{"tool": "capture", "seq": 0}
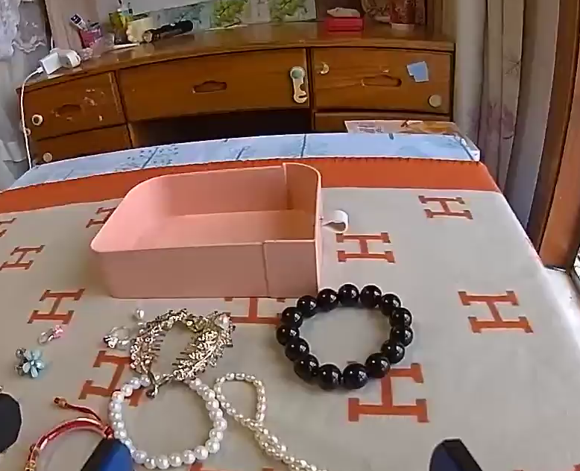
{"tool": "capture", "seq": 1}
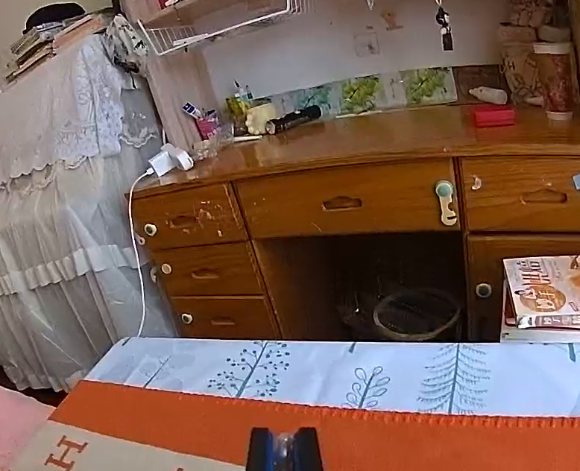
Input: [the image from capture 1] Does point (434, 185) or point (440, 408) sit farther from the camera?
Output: My answer is point (434, 185).
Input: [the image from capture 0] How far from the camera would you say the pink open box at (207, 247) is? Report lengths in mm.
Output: 313 millimeters or so.
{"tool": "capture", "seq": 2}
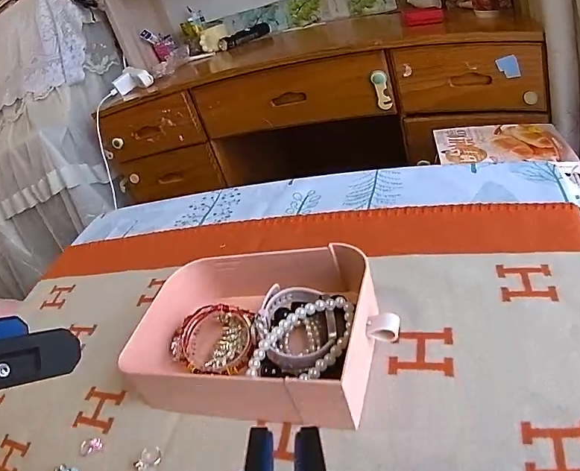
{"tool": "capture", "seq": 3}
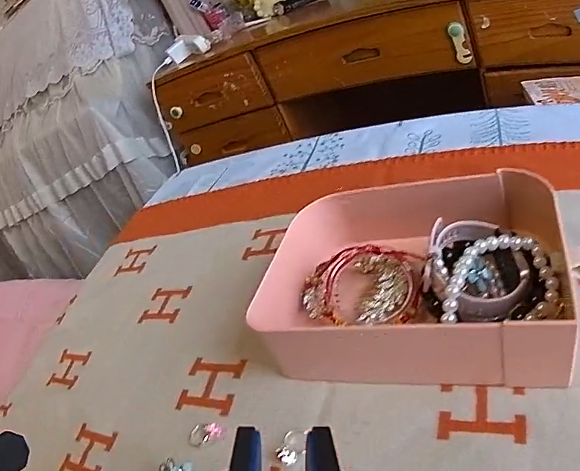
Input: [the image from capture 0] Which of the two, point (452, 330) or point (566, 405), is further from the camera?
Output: That's point (452, 330).
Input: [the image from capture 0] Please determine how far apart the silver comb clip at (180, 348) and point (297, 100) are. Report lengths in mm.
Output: ~895 millimeters
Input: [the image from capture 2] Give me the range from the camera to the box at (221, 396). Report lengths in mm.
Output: Around 283 millimeters.
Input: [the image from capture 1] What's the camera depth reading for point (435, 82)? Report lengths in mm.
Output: Looks like 1258 millimeters.
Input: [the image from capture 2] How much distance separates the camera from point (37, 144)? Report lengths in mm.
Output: 1228 millimeters from the camera.
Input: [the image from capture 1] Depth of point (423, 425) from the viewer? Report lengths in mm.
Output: Around 336 millimeters.
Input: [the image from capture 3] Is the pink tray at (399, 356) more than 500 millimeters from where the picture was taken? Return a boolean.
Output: False
